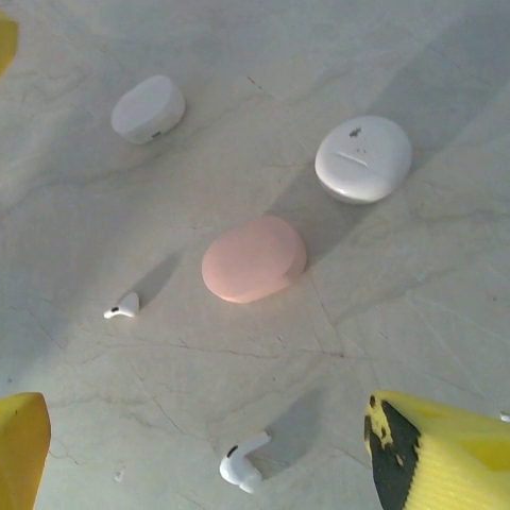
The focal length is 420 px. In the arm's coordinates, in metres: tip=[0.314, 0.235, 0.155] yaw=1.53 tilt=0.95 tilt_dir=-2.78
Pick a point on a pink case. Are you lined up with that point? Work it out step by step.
Pink case: pixel (257, 259)
Spot straight below the gripper: (344, 419)
Gap right in the picture ~ -0.028 m
Gap up in the picture ~ 0.082 m
Picture right, in the arm's axes = (cos(yaw), sin(yaw)) = (cos(1.53), sin(1.53)) = (0.041, 0.999)
Picture up, in the arm's axes = (-sin(yaw), cos(yaw)) = (-0.999, 0.041)
Move = gap right * picture right + gap up * picture up = -0.028 * (0.041, 0.999) + 0.082 * (-0.999, 0.041) = (-0.083, -0.025) m
New position = tip + move = (0.314, 0.235) + (-0.083, -0.025) = (0.231, 0.210) m
Length of the move = sqrt((-0.083)**2 + (-0.025)**2) = 0.087 m
Lined up (within 0.02 m)? 0.087 >= 0.02, so no
